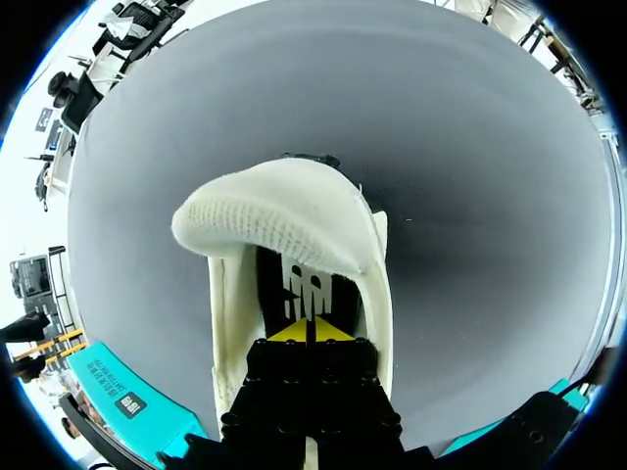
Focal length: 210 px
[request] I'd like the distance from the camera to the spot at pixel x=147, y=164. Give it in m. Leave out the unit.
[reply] 0.184
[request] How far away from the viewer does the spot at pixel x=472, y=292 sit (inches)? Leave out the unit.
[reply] 5.3
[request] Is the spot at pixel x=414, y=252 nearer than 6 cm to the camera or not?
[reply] no
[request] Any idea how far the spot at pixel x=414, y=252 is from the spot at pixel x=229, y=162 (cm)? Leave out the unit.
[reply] 17.0
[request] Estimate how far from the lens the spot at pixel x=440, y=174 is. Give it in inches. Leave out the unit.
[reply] 5.3
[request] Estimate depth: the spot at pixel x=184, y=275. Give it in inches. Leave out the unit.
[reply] 7.0
